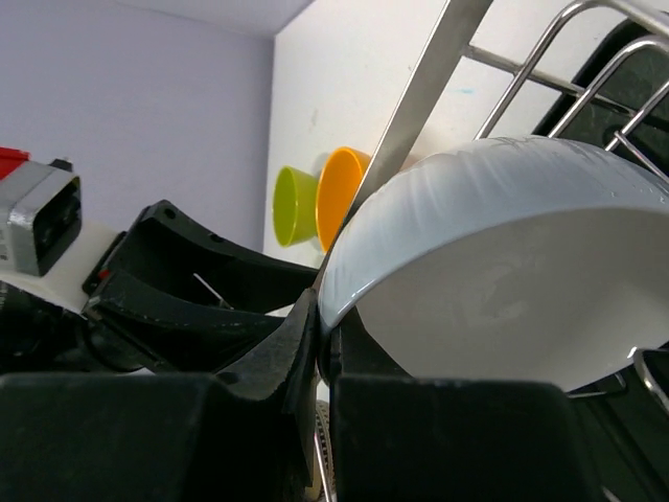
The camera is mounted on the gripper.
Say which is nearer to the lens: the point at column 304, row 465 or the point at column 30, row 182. the point at column 304, row 465
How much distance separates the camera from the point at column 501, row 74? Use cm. around 28.2 centimetres
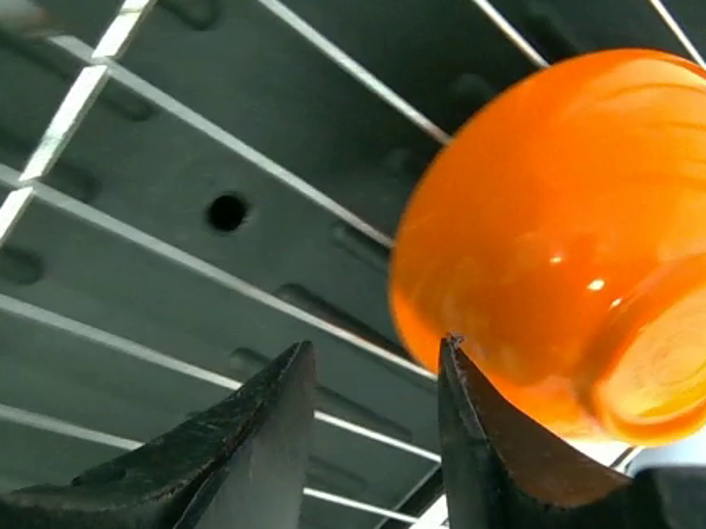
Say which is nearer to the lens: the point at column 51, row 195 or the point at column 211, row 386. the point at column 51, row 195
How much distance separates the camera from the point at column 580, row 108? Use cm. around 14.6 centimetres
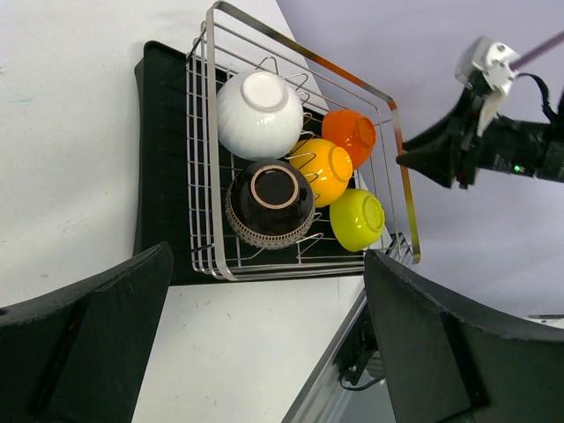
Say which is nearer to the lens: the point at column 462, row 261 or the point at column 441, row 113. the point at column 441, row 113
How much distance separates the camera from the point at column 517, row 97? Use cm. around 58.8 centimetres
